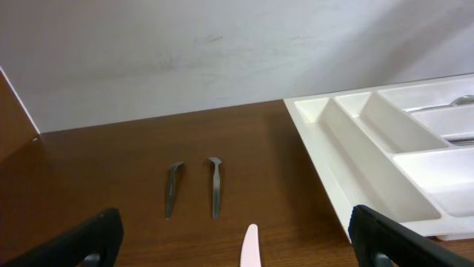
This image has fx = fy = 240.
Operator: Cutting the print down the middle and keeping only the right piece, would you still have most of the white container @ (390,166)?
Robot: Yes.
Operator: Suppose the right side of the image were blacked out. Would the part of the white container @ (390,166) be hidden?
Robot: Yes.
